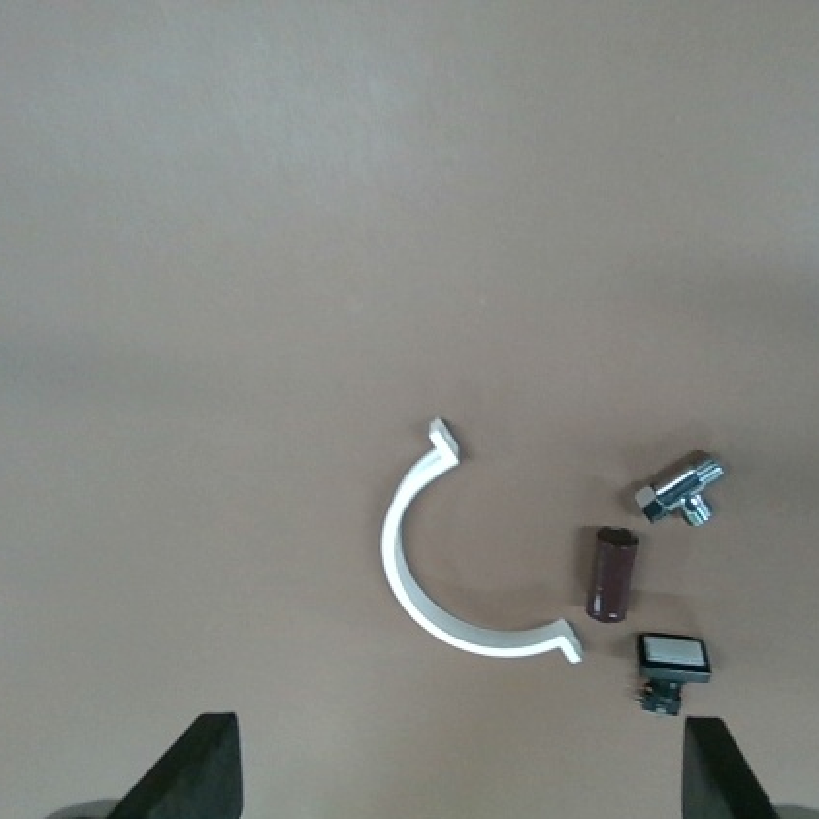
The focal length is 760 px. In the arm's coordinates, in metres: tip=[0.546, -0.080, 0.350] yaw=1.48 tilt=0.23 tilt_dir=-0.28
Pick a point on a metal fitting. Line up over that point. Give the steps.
Metal fitting: at (678, 490)
Where the gripper would land: (515, 403)
Offset right in the picture: about 0.106 m
Offset up in the picture: about -0.055 m
Picture right, in the arm's axes = (cos(yaw), sin(yaw)) = (cos(1.48), sin(1.48)) = (0.091, 0.996)
Picture up, in the arm's axes = (-sin(yaw), cos(yaw)) = (-0.996, 0.091)
Move = offset right * picture right + offset up * picture up = 0.106 * (0.091, 0.996) + (-0.055) * (-0.996, 0.091) = (0.064, 0.101) m
New position = tip + move = (0.546, -0.080) + (0.064, 0.101) = (0.610, 0.021) m
Distance to move = sqrt(0.064^2 + 0.101^2) = 0.120 m
Lined up already (within 0.02 m)? 0.120 >= 0.02, so no
